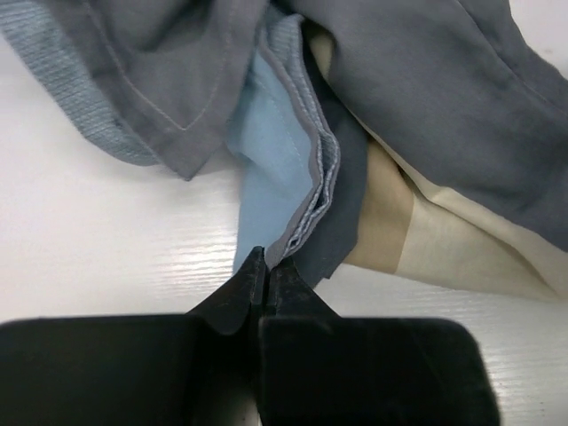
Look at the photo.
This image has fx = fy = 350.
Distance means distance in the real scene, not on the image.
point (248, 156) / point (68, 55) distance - 3.9 inches
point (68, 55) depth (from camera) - 6.5 inches
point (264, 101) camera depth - 6.7 inches
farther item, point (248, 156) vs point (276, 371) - point (248, 156)
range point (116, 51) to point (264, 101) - 3.0 inches
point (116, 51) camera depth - 6.7 inches
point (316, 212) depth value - 6.0 inches
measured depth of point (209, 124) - 6.9 inches
